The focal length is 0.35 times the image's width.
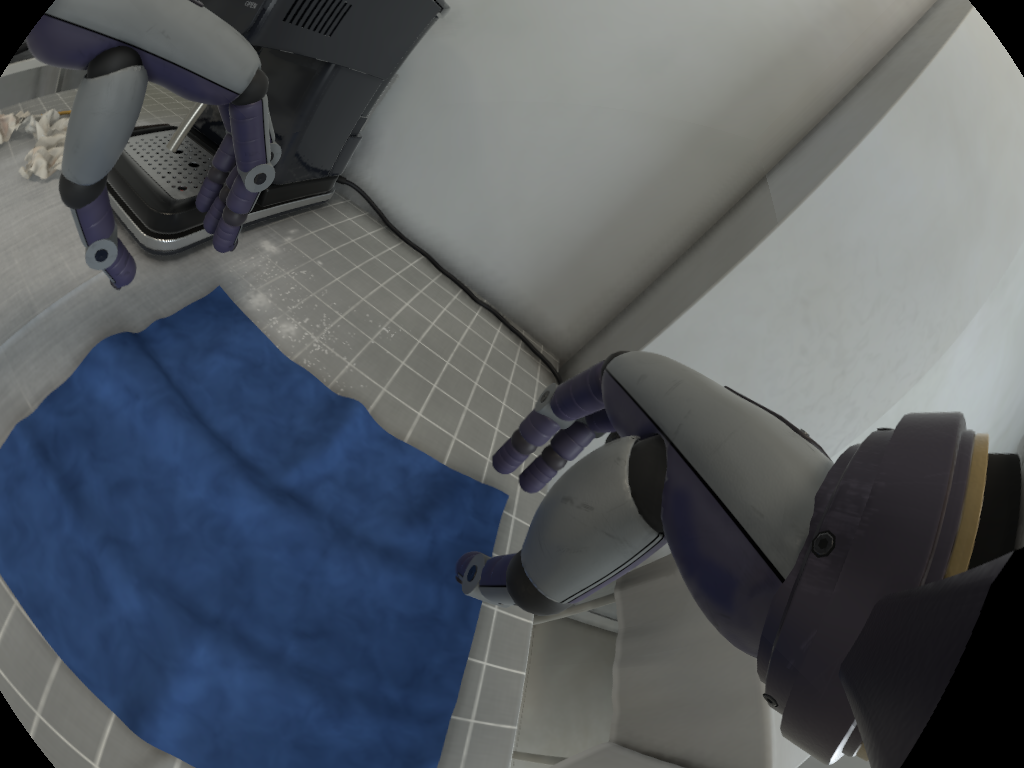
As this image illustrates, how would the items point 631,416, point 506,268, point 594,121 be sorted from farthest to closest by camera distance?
point 506,268, point 594,121, point 631,416

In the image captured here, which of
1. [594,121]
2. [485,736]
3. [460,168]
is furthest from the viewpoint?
[460,168]

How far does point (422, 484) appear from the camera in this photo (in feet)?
0.798

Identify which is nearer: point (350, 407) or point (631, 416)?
point (631, 416)

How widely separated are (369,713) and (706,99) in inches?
24.65

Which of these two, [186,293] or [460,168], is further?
[460,168]

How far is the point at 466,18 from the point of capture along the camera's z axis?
27.7 cm

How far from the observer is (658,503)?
0.236ft

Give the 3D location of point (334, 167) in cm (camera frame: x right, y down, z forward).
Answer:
(-21.2, -25.8, 33.9)

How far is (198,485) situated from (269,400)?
7.8 cm

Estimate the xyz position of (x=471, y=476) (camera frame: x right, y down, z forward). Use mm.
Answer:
(-33, 74, 282)

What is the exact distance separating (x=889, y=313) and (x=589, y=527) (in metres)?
0.526

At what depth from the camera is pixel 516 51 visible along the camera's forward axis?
0.990ft

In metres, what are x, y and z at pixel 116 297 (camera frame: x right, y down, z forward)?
(-0.284, -0.062, 0.139)

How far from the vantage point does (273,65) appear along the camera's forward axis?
0.622 feet

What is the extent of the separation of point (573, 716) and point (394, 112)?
5.183 feet

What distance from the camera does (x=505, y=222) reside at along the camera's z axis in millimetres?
435

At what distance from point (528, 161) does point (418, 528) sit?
41.3 centimetres

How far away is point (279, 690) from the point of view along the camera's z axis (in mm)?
98

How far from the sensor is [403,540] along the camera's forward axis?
0.205 meters

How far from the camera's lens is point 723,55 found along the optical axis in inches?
9.97

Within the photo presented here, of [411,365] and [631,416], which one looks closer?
[631,416]

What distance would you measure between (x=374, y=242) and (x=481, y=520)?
0.351 meters
